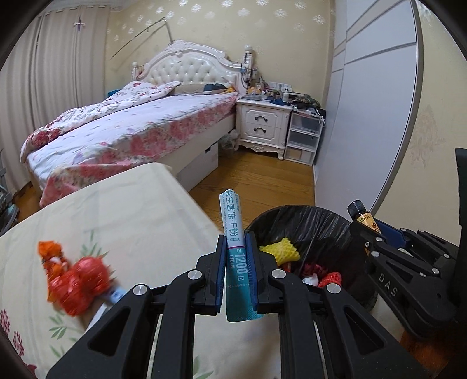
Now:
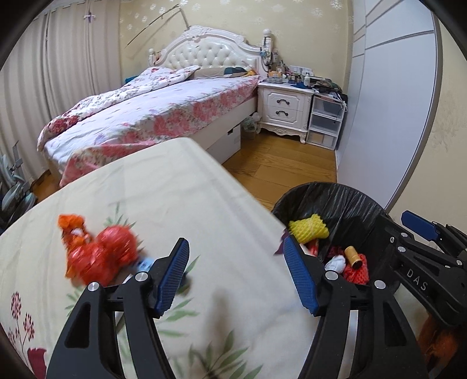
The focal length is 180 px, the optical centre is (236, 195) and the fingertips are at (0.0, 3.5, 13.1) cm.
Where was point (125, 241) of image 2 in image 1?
[98, 273]
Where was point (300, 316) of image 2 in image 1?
[260, 342]
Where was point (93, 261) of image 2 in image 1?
[70, 290]
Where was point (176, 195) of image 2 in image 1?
[146, 225]
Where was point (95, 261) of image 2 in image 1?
[72, 290]
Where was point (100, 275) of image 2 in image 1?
[77, 302]
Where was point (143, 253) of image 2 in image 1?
[115, 282]
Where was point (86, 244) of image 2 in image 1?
[64, 272]
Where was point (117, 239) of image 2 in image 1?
[91, 270]
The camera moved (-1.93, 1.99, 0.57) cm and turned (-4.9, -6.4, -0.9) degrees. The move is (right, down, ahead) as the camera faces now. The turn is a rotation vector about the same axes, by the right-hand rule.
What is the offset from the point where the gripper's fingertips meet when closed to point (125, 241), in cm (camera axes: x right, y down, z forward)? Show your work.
In image 1: (98, 273)
Lens distortion: too large to triangulate
Depth by eye ~ 14.0 cm
Right of the camera ~ -10.3 cm
Down from the camera ~ 4.3 cm
From the fingertips = (right, down, depth) - fingertips = (-10.3, 4.3, 14.0) - (0.0, 3.5, 13.1) = (-10.3, 0.8, 0.9) cm
Between the fingers? no
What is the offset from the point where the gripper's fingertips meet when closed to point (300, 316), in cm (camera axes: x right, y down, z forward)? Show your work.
In image 1: (260, 342)
Lens distortion: too large to triangulate
Depth by eye ~ 11.7 cm
Right of the camera ~ 5.3 cm
Down from the camera ~ 10.0 cm
From the fingertips = (right, down, depth) - fingertips = (5.3, 10.0, 11.7) - (0.0, 3.5, 13.1) = (5.3, 6.5, -1.4) cm
Between the fingers? no
